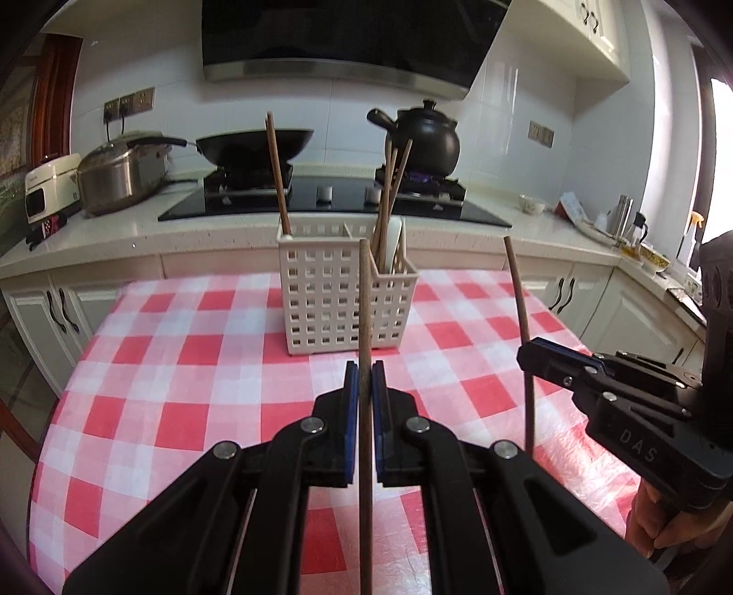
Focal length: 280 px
For the point at (417, 371) and the point at (397, 138), which is farther from the camera? Answer: the point at (397, 138)
how far away is the point at (296, 299) from the point at (397, 138)
Answer in inches. Roughly is fine. Answer: roughly 23 inches
Could you check which is nearer to the camera, the point at (202, 401) or the point at (298, 121)? Answer: the point at (202, 401)
Compute the depth of the point at (296, 299) in camera coordinates. Answer in inches. Roughly is fine. Answer: roughly 11 inches
Which one is more in the foreground, the point at (206, 397) or the point at (440, 101)? Answer: the point at (206, 397)
For the log: distance between the point at (206, 397) and the point at (417, 371) in inches? Roughly is fine. Answer: roughly 10 inches
